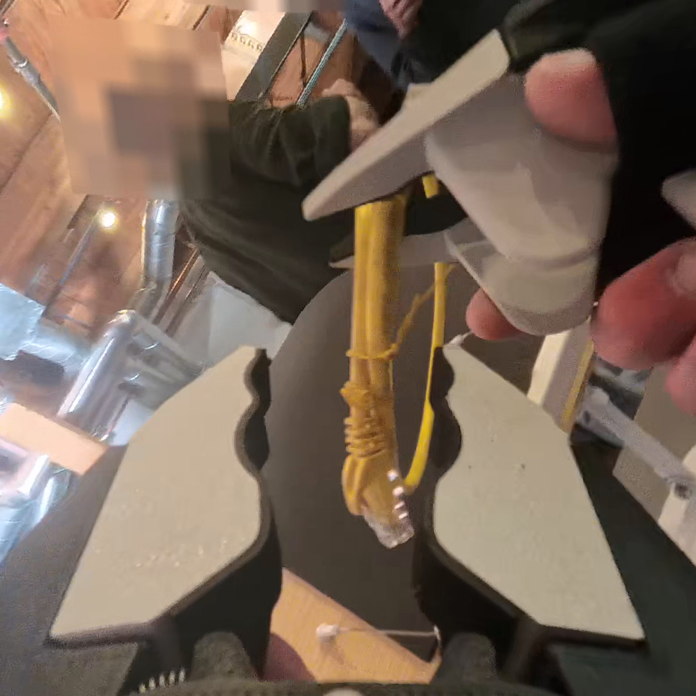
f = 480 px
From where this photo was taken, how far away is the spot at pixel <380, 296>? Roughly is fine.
About 14 centimeters from the camera.
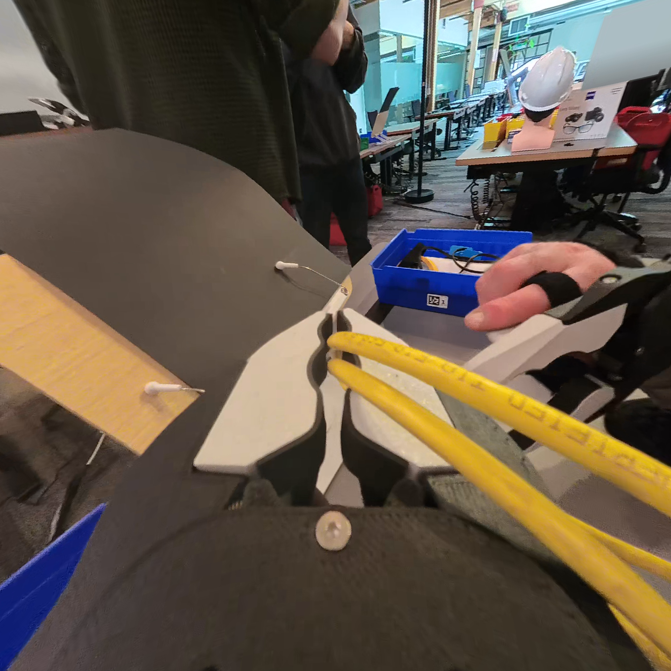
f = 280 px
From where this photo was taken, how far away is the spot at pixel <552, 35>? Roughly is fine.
About 467 centimeters from the camera.
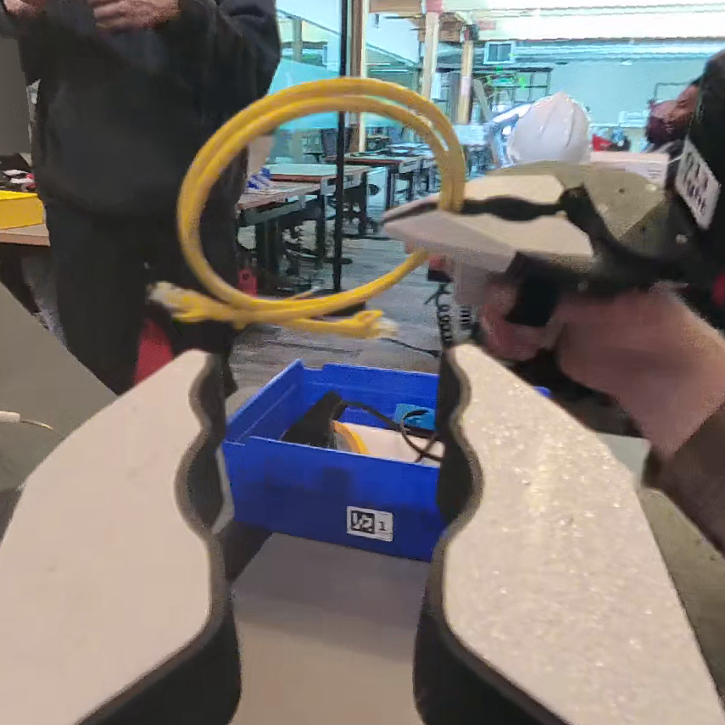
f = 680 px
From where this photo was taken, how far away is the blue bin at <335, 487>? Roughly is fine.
About 59 centimeters from the camera.
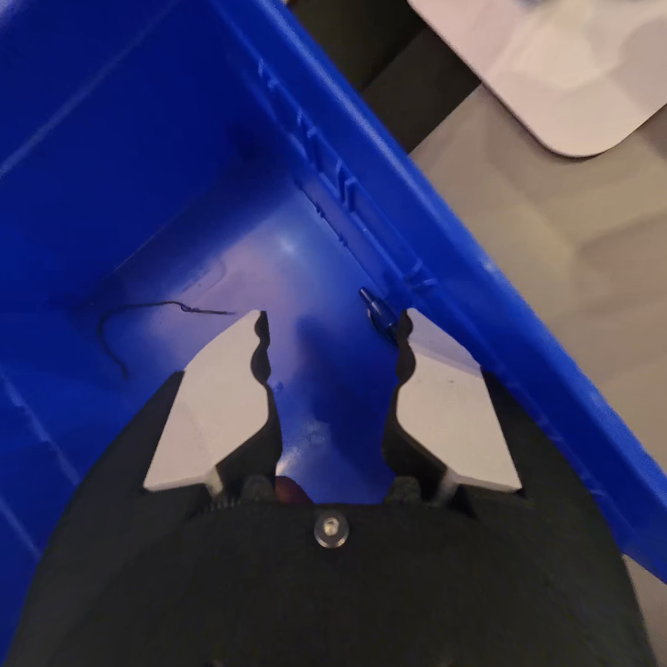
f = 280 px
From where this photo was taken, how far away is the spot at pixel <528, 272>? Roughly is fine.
About 17 centimeters from the camera.
